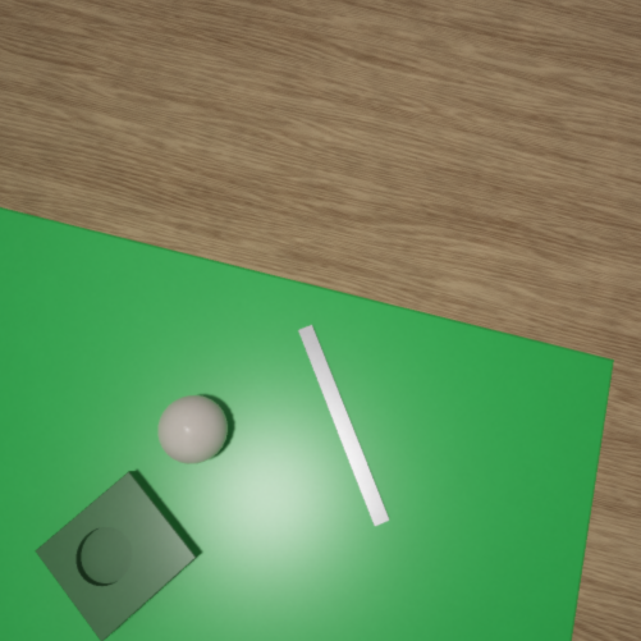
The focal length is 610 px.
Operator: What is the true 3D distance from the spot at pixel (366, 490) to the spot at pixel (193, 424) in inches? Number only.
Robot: 4.3
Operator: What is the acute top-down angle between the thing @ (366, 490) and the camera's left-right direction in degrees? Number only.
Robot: 69
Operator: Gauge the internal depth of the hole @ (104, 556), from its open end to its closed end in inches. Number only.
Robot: 0.3
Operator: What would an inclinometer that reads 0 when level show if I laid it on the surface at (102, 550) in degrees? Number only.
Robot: 0
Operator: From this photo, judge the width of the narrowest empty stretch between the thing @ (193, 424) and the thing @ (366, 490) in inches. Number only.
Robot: 2.4
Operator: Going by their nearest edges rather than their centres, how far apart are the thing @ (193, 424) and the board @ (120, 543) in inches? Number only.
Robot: 0.9
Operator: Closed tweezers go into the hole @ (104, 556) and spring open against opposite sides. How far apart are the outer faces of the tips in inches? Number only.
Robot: 1.2
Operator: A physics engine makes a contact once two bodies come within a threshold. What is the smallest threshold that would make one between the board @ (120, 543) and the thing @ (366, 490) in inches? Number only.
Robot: 4.0
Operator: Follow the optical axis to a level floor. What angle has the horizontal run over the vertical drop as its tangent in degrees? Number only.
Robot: 13
